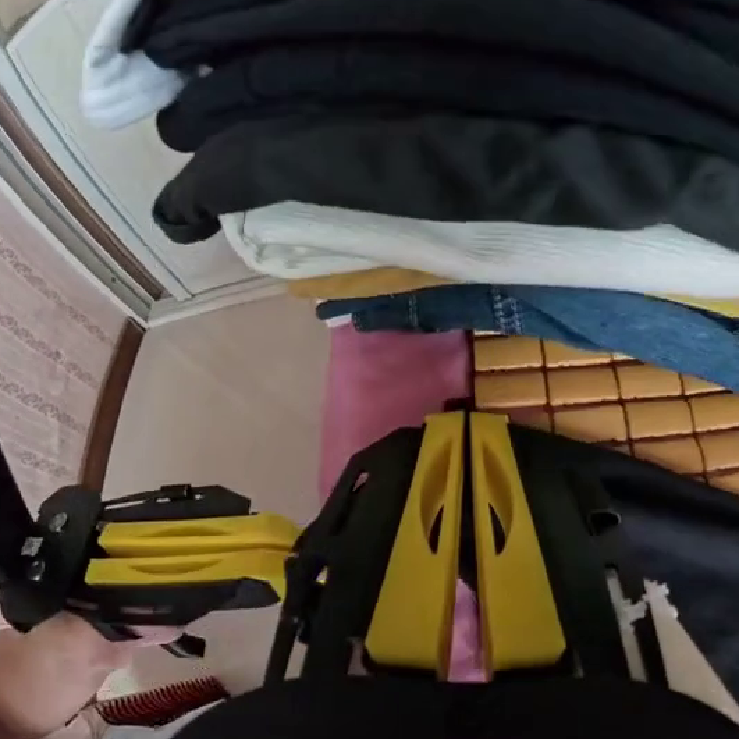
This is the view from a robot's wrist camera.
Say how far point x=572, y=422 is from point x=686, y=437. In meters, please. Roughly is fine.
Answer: roughly 0.05 m
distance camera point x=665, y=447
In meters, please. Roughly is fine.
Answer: roughly 0.12 m
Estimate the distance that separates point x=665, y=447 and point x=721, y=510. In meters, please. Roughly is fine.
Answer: roughly 0.04 m
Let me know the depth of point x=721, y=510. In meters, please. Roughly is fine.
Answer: roughly 0.10 m
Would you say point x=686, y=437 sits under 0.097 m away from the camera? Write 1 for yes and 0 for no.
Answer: 0
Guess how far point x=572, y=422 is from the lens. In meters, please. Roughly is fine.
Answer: roughly 0.14 m
